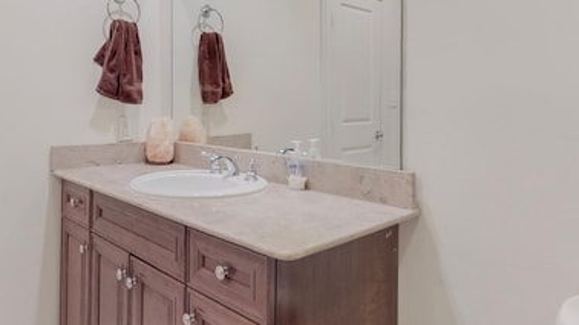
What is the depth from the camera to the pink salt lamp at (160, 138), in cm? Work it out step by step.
Opposite edges: (162, 117), (158, 164)
Real size across the view ≈ 23.2 cm
Apparent size = √((162 − 158)² + (164 − 117)²) = 47 px
Focal length ≈ 440 px
Distance = focal length × real size / apparent size = 440 × 23.2 / 47 = 217.2 cm
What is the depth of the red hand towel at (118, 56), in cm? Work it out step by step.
Opposite edges: (117, 18), (119, 102)
Real size across the view ≈ 39.4 cm
Apparent size = √((119 − 117)² + (102 − 18)²) = 84 px
Distance = focal length × real size / apparent size = 440 × 39.4 / 84 = 206.4 cm
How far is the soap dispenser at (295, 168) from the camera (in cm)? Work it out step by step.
Opposite edges: (295, 140), (297, 190)
Real size across the view ≈ 18.0 cm
Apparent size = √((297 − 295)² + (190 − 140)²) = 50 px
Distance = focal length × real size / apparent size = 440 × 18.0 / 50 = 158.4 cm
